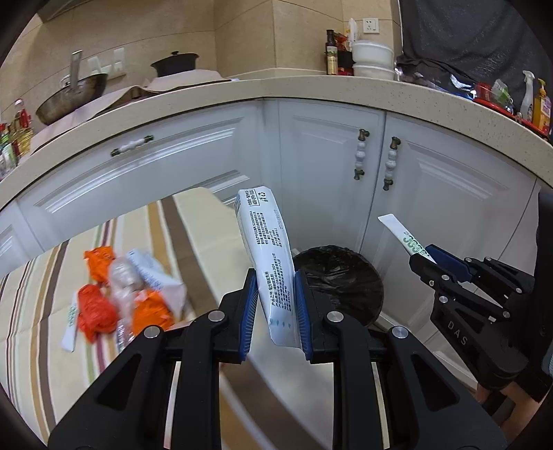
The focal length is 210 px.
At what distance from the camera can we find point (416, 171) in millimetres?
355

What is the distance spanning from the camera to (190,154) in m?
0.54

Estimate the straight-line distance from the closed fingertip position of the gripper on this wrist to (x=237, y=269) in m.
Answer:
0.13

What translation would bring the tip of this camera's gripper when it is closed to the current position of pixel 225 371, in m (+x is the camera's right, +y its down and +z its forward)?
(-0.045, 0.094, 0.018)

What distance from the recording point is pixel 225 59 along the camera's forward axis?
0.81 metres

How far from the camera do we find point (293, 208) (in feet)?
2.46

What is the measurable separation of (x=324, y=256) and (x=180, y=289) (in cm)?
46.6

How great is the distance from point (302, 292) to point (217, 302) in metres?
0.14

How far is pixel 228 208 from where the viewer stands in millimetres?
360

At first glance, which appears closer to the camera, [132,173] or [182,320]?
[182,320]

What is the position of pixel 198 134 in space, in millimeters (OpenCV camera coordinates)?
(-218, -246, 529)

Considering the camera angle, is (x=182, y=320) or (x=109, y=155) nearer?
(x=182, y=320)

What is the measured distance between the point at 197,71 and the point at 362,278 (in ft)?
2.81

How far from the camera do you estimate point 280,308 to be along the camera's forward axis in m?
0.10

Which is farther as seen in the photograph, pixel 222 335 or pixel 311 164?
pixel 311 164

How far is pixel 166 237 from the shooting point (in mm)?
301

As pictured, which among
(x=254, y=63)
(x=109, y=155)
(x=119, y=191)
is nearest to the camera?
(x=109, y=155)

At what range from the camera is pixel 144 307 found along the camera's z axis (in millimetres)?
161

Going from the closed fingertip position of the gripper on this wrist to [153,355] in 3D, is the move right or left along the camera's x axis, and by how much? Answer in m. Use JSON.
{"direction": "left", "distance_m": 0.042}

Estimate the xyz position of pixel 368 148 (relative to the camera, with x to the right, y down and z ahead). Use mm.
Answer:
(201, -164, 417)

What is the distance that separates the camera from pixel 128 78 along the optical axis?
633mm

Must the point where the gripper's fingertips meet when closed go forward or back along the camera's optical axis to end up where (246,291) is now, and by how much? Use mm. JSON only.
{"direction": "back", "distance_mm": 31}

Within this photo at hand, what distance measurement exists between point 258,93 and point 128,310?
24.64 inches

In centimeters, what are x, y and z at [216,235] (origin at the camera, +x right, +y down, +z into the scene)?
(-8.8, 1.8, 30.1)

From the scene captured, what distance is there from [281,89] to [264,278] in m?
0.56

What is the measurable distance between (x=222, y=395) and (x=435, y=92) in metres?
0.48

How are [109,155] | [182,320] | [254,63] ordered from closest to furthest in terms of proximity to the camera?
[182,320] → [109,155] → [254,63]
